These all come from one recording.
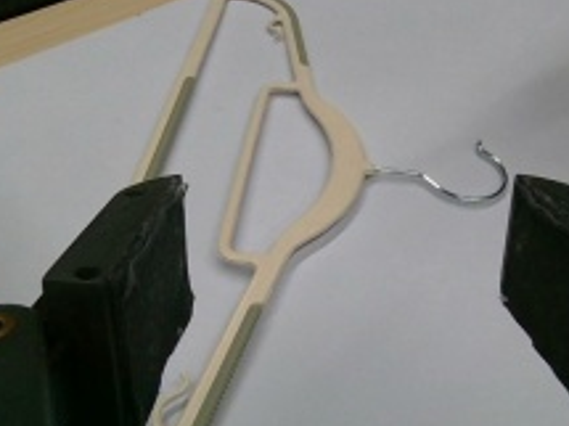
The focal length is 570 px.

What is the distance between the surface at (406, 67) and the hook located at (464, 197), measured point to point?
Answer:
13.2 centimeters
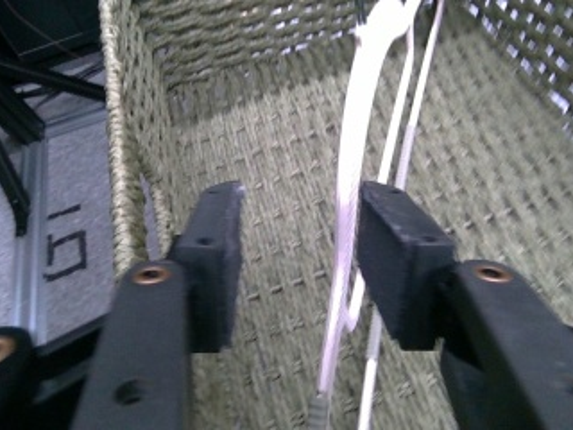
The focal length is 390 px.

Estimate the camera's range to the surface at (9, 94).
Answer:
106.5 centimeters
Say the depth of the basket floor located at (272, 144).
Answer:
27.1 centimeters
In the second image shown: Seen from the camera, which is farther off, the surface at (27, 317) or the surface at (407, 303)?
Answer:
The surface at (27, 317)
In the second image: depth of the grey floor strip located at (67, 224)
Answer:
101.4 centimeters
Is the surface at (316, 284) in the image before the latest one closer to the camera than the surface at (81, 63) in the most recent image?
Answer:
Yep
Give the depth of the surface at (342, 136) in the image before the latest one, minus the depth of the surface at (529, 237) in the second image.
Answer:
13.2 centimeters
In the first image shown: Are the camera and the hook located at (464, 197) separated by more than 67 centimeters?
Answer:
Nope
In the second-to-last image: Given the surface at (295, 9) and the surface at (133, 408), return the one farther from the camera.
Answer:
The surface at (295, 9)
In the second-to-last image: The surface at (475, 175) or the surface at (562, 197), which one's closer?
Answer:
The surface at (562, 197)
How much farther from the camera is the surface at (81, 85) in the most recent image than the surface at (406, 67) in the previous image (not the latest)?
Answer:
69.4 centimeters
